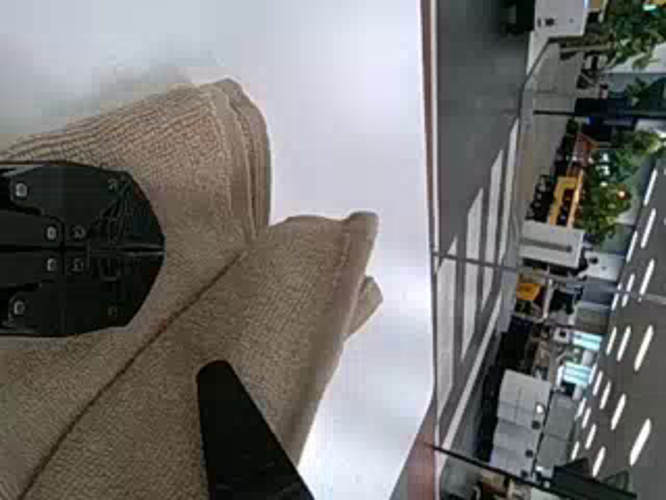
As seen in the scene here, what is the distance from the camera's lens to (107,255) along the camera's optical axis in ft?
0.467

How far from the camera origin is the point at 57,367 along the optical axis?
0.151m

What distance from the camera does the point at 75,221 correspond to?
130 millimetres

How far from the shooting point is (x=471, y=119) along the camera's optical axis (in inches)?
143.70

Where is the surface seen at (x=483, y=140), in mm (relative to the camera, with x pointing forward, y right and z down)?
(4067, 1333, -972)

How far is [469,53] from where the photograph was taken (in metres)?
3.331

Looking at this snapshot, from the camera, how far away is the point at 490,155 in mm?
4351

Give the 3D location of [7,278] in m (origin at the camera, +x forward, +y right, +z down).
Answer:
(0.108, -0.082, 0.007)

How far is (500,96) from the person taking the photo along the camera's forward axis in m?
4.297

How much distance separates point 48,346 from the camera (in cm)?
15.1

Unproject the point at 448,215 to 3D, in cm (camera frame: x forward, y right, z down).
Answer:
(359.6, 90.1, -27.1)

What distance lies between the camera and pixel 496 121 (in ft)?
14.327
